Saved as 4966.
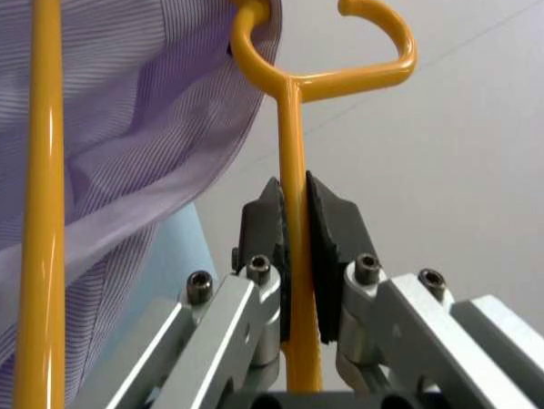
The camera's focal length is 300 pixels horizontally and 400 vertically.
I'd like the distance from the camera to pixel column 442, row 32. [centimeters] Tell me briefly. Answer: Approximately 65.9 cm.
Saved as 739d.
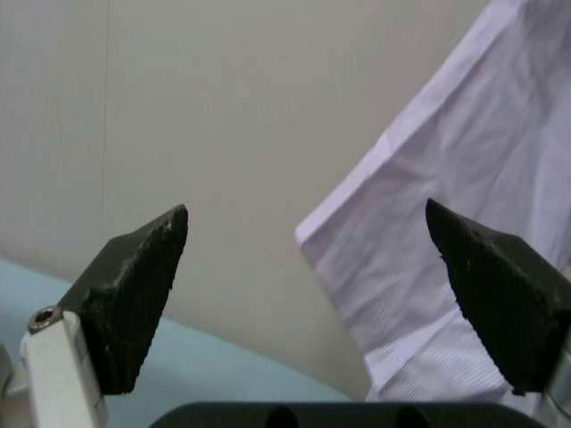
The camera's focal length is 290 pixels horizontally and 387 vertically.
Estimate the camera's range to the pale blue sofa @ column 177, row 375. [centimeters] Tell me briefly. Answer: It's about 61.2 cm away.
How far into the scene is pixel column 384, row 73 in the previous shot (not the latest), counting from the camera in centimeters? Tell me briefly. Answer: About 16.0 cm from the camera.
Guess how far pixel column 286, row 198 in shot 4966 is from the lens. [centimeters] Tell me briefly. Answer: The depth is 12.7 cm.
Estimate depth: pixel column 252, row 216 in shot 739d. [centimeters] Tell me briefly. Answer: Depth: 61.4 cm.
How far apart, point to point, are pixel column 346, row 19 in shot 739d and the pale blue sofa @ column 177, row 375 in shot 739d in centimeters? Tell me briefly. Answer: About 62.3 cm.
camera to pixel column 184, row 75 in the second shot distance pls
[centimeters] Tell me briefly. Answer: The depth is 56.5 cm.
